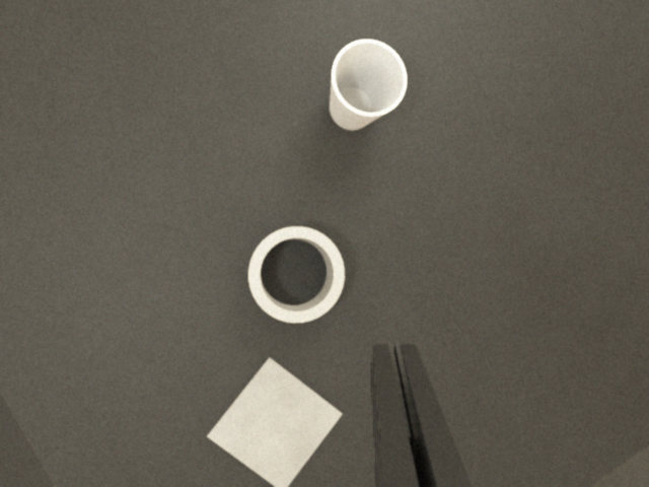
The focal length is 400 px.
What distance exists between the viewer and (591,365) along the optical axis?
0.513 m

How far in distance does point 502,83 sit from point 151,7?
1.388 ft

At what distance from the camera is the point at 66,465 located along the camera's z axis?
1.380 ft

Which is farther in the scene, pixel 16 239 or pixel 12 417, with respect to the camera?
pixel 12 417

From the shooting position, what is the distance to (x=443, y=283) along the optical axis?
1.595 ft

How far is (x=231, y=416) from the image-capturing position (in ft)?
1.457

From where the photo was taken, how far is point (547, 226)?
1.666 ft

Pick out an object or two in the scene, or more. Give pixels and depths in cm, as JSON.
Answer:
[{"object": "cup", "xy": [365, 83], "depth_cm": 45.8}, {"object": "tile", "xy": [275, 424], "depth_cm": 45.1}]

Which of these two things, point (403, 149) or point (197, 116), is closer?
point (197, 116)

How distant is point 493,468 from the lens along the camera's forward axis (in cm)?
49.1

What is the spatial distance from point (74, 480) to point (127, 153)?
35.0cm

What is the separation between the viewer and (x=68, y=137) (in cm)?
42.7

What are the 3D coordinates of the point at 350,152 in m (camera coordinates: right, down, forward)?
(0.030, -0.107, 0.472)

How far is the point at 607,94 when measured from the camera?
1.721 ft

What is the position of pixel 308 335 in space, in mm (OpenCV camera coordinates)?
(-18, 106, 461)

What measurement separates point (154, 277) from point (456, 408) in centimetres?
38.5

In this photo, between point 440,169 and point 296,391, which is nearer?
point 296,391

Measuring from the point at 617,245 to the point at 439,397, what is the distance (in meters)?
0.307
